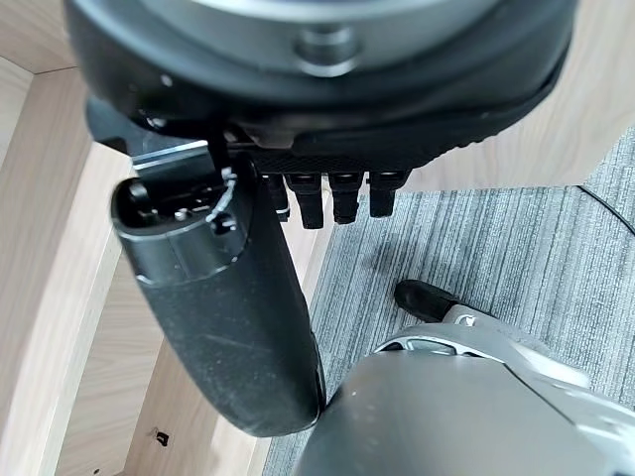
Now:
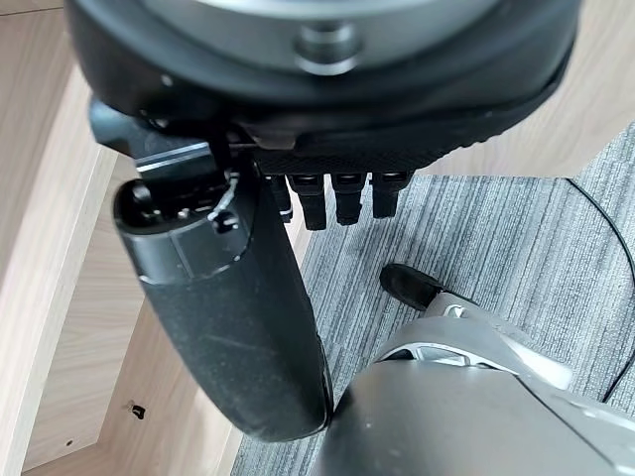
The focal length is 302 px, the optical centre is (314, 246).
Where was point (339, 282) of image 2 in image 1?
[354, 300]
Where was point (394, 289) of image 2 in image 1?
[409, 305]
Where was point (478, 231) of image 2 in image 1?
[491, 243]
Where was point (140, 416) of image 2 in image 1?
[164, 444]
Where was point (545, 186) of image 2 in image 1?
[555, 195]
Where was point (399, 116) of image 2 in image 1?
on the gripper
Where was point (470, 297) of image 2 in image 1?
[489, 311]
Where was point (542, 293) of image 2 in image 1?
[563, 303]
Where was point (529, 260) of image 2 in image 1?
[546, 270]
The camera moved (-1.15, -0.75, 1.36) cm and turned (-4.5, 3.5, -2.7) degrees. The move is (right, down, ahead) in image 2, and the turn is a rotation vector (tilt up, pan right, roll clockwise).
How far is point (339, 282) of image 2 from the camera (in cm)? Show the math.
Same point in image 1: (354, 300)
Lens distortion: small
Without the rotation = (354, 300) rotated by (4.5, -3.5, 2.7) degrees = (333, 277)
Disparity in x = 333 - 339 = -6 px, too small to triangulate
Depth ~ 63.9 cm
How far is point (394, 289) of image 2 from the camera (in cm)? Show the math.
Same point in image 1: (409, 305)
Lens distortion: small
Without the rotation = (409, 305) rotated by (4.5, -3.5, 2.7) degrees = (386, 284)
Disparity in x = 386 - 394 = -8 px, too small to triangulate
Depth ~ 57.5 cm
